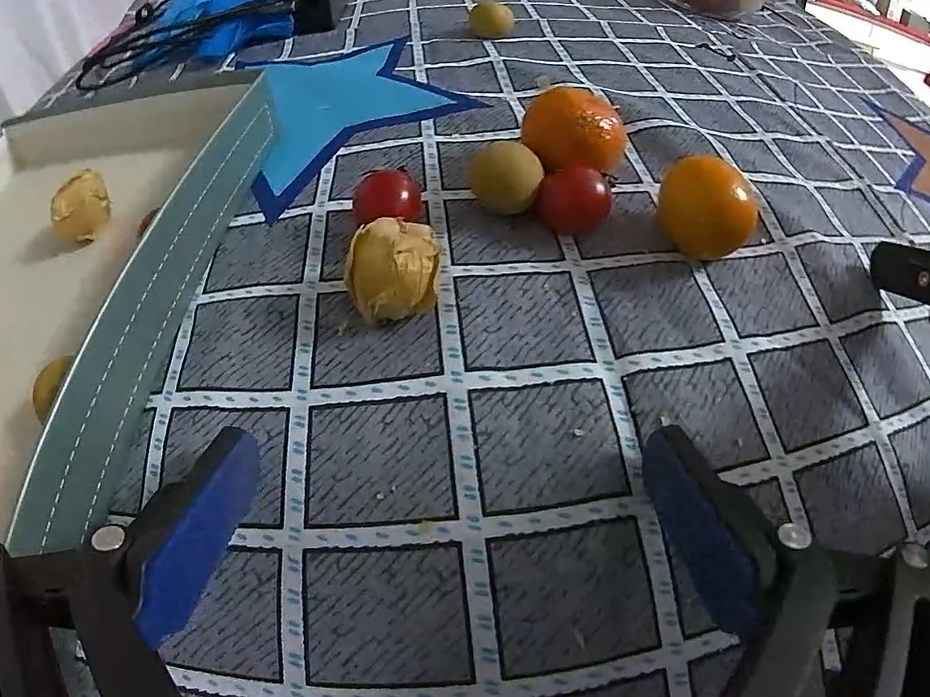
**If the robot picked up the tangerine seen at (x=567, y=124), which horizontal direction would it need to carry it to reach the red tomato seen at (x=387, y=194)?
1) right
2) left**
2

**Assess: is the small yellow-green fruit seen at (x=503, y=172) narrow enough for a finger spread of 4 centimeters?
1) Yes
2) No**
1

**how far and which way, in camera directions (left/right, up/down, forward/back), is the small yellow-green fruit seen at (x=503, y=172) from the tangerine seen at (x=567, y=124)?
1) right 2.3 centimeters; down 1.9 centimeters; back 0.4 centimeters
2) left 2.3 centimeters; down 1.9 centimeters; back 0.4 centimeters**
2

